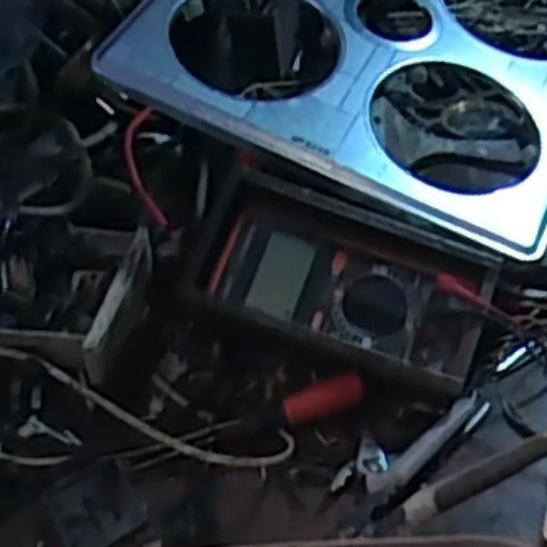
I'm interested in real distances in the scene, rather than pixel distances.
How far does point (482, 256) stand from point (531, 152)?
0.125 meters

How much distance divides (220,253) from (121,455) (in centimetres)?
15.0

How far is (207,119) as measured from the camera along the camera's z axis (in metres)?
0.693

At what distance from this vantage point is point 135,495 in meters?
0.613

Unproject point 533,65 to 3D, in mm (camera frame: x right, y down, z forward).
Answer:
(215, -172, 777)

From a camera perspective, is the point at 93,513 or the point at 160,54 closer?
the point at 93,513

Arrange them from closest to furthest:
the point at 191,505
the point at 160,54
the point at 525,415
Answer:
the point at 191,505 < the point at 525,415 < the point at 160,54

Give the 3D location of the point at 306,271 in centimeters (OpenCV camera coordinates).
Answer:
(2.3, -0.2, 65.7)

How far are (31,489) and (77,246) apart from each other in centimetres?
19.9

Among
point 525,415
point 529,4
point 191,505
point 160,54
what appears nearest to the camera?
point 191,505

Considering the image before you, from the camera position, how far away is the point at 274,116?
694 millimetres

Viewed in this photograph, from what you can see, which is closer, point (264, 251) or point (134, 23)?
point (264, 251)

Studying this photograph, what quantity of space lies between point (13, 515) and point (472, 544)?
0.330 m

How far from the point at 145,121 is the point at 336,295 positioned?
269 mm

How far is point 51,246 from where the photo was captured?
2.436 ft

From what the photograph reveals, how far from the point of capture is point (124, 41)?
0.723m

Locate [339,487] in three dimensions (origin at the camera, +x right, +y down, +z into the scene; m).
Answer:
(0.042, 0.137, 0.611)

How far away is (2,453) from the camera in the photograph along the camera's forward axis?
0.649 metres

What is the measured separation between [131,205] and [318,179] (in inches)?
6.77

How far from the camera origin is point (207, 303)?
0.651m

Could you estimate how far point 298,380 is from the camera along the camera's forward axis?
687 mm

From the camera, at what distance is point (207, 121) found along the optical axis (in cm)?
69.3

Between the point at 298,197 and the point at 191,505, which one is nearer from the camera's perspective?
the point at 191,505
